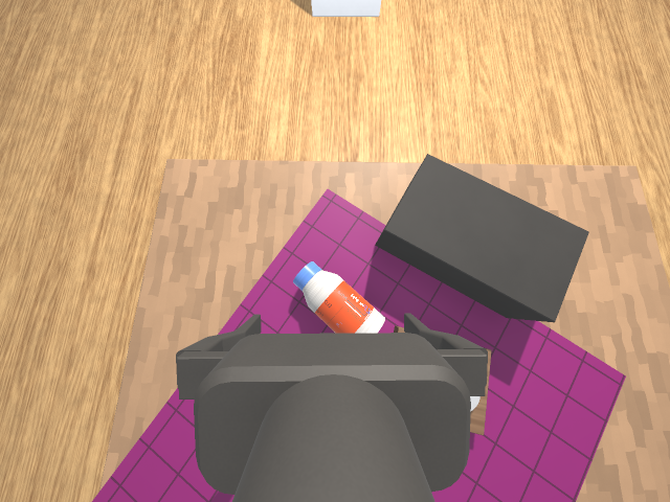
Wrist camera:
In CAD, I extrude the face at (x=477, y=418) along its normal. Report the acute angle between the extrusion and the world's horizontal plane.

90 degrees

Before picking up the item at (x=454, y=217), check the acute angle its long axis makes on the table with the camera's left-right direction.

30 degrees

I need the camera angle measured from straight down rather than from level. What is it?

12 degrees

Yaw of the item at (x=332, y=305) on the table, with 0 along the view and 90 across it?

43 degrees

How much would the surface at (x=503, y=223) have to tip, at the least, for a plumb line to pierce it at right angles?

0 degrees

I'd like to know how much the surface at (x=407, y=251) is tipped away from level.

90 degrees

